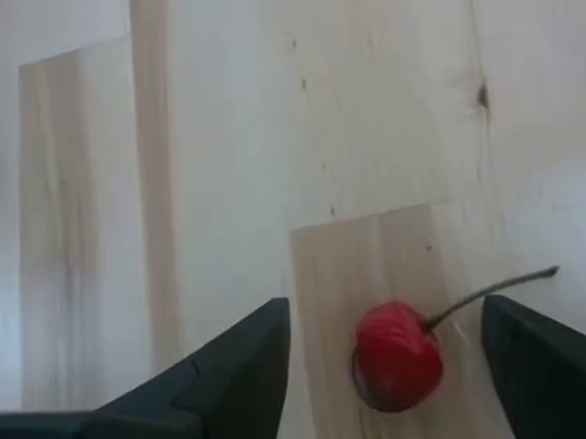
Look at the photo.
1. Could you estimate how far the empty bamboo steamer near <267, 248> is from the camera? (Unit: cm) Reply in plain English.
This image doesn't seem to have an empty bamboo steamer in it.
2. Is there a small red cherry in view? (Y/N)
Y
